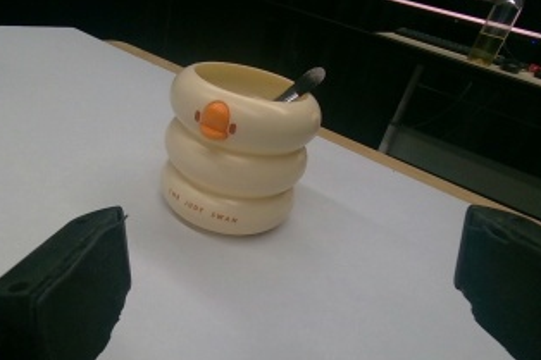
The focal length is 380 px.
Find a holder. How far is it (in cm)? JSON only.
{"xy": [238, 150], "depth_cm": 22.8}
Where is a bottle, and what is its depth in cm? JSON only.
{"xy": [495, 24], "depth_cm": 114.2}
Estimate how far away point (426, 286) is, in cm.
27.1
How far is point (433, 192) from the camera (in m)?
0.43
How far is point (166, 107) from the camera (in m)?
0.45
